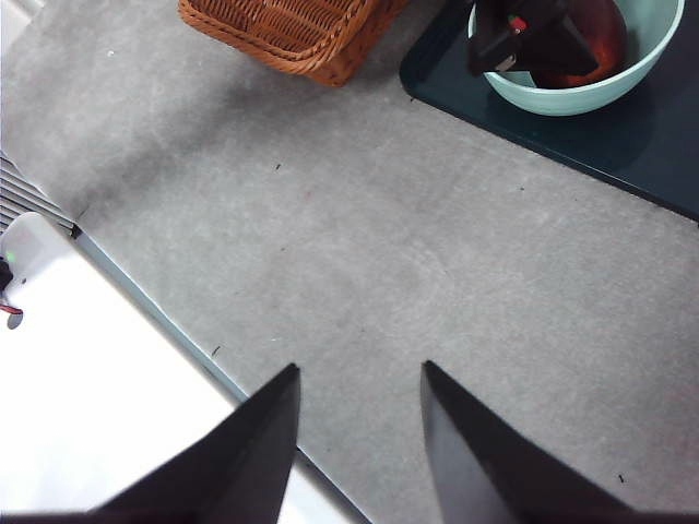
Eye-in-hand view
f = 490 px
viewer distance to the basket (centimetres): 45
